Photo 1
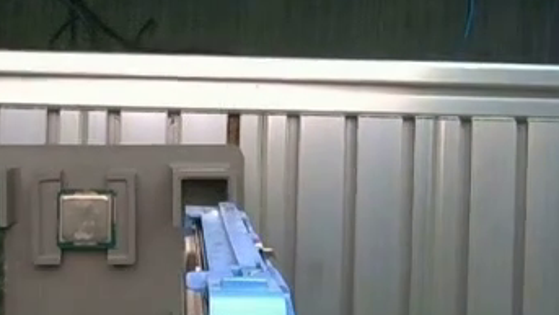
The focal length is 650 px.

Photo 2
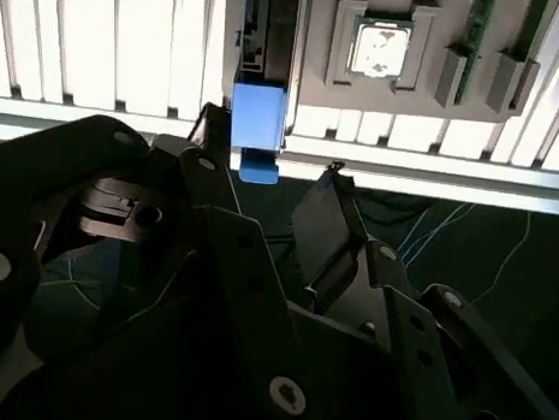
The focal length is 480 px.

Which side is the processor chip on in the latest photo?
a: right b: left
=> a: right
